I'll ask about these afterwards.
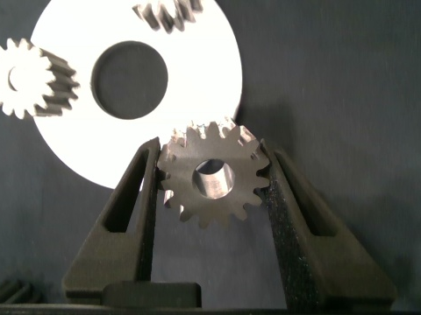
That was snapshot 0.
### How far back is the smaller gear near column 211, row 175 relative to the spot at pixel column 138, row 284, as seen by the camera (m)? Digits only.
0.062

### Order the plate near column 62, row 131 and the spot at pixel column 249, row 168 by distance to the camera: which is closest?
spot at pixel column 249, row 168

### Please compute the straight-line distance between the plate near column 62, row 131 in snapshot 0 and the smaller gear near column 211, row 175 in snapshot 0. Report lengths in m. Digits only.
0.112

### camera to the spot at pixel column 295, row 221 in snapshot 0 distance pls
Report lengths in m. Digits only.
0.085

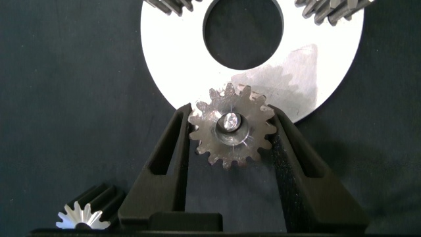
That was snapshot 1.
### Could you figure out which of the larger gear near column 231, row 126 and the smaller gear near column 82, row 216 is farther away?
smaller gear

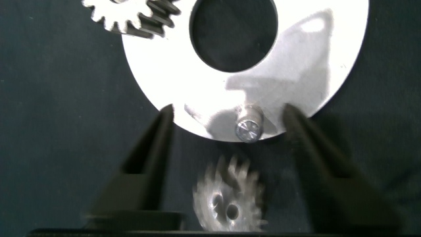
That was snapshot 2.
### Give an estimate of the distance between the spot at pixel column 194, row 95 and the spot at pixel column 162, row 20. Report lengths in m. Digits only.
0.044

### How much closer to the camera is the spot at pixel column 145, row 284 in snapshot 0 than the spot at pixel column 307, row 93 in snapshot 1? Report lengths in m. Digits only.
0.078

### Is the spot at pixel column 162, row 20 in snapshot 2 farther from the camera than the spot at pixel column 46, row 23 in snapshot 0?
Nope

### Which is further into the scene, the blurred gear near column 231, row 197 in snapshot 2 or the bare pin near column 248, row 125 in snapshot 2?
blurred gear

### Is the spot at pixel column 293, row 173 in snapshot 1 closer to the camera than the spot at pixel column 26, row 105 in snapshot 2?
Yep

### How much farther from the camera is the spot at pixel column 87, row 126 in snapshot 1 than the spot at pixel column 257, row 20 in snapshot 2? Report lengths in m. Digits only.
0.063

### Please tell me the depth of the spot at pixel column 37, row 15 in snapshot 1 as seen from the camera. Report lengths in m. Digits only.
0.168

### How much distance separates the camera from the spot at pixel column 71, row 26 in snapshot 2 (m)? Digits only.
0.137

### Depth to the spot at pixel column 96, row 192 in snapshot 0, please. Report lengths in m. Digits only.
0.191

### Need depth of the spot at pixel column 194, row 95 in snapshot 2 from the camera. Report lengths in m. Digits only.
0.128

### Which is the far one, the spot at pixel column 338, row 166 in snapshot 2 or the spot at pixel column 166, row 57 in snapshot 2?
spot at pixel column 166, row 57 in snapshot 2

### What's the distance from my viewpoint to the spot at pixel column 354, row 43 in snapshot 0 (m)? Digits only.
0.179

